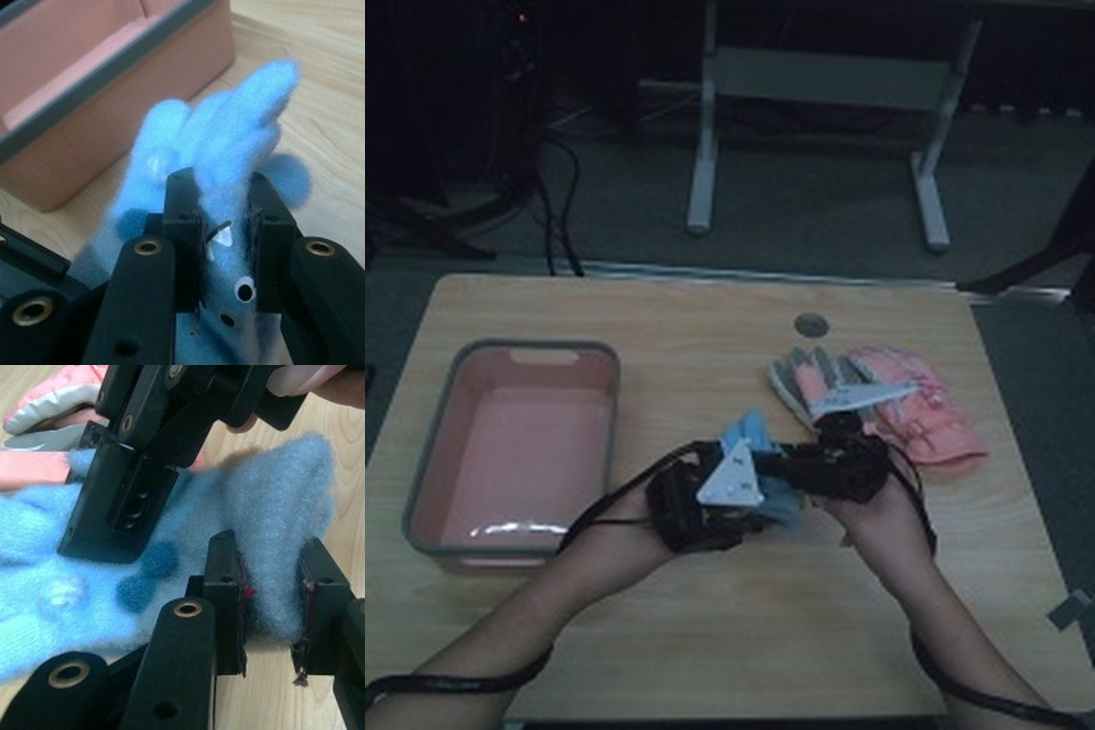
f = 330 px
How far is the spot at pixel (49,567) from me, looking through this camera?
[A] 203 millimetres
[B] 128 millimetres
B
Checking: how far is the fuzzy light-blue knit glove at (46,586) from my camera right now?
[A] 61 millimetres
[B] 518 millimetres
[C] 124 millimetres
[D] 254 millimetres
C
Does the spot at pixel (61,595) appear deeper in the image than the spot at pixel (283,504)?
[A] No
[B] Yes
B
